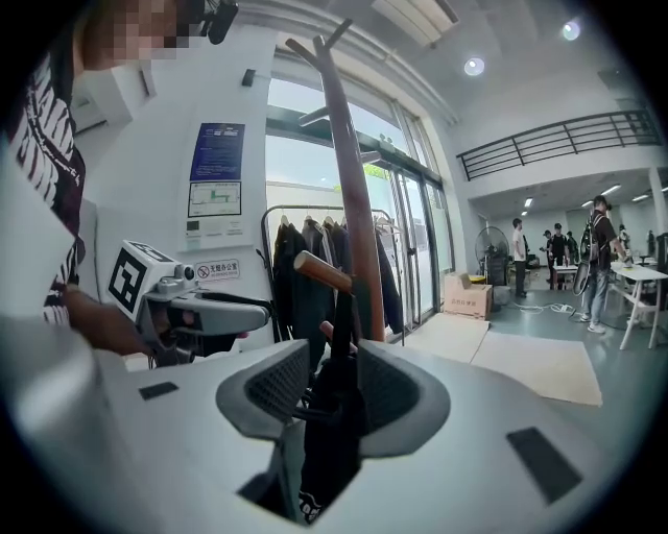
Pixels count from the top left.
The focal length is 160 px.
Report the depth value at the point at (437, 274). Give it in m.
~2.42 metres
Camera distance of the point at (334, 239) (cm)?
~83 centimetres
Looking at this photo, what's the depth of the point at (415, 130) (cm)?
~278 centimetres
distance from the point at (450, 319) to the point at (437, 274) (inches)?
~31 inches
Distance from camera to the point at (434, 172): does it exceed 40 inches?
yes
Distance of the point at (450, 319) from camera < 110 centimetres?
no
